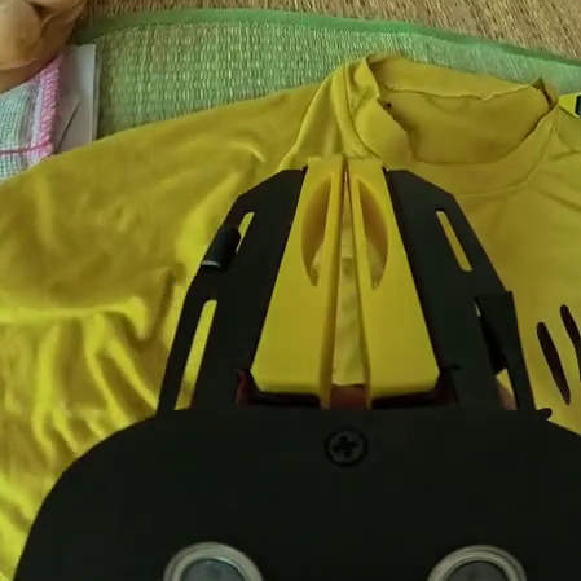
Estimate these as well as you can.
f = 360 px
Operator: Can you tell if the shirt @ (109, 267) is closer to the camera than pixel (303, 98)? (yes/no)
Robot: yes
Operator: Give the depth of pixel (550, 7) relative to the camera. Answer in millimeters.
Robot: 372 millimeters
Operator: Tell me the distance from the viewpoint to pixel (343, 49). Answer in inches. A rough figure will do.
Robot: 10 inches
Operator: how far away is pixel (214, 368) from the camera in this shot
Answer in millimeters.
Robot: 73 millimeters
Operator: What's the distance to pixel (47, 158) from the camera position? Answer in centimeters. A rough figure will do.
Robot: 17 centimeters
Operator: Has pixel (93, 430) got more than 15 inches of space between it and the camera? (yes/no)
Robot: no
